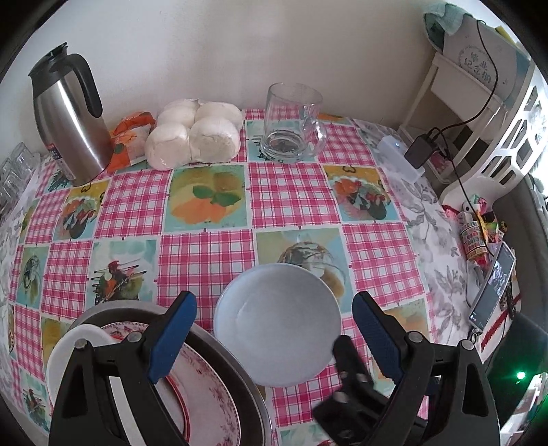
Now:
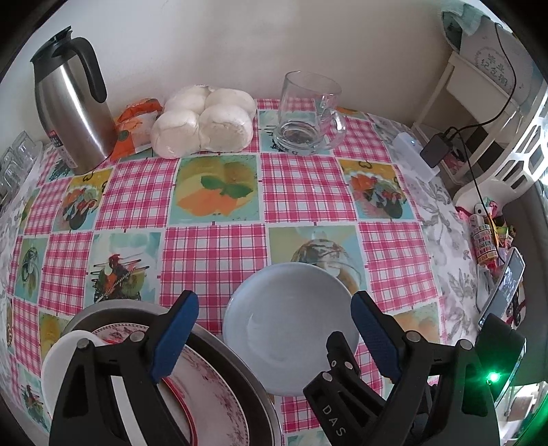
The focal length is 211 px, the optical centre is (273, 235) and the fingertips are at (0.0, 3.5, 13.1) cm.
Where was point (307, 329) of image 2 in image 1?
[293, 324]
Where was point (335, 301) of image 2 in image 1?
[319, 299]
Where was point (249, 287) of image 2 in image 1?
[237, 287]
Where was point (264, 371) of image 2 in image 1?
[253, 365]
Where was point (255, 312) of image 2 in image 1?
[243, 310]
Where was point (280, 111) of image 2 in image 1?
[266, 121]
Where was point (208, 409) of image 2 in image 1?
[202, 401]
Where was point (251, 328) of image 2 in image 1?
[240, 325]
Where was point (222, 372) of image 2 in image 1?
[214, 365]
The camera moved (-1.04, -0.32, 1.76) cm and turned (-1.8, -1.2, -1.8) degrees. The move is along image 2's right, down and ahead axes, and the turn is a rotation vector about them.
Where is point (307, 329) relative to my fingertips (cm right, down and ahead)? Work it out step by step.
Match in image 1: (293, 324)
Lens distortion: too large to triangulate
Depth by eye ≈ 17.9 cm
Right of the camera ≈ 3.2 cm
Down from the camera ≈ 8.6 cm
From the fingertips = (right, down, depth) - fingertips = (3.2, 8.6, 17.9) - (0.0, 3.5, 13.1) = (3.2, 5.1, 4.8) cm
Between the fingers? no
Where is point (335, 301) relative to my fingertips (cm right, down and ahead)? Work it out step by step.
Match in image 1: (319, 299)
Lens distortion: too large to triangulate
Depth by eye ≈ 17.5 cm
Right of the camera ≈ 5.6 cm
Down from the camera ≈ 5.8 cm
From the fingertips = (right, down, depth) - fingertips = (5.6, 5.8, 17.5) - (0.0, 3.5, 13.1) = (5.6, 2.3, 4.4) cm
Between the fingers? no
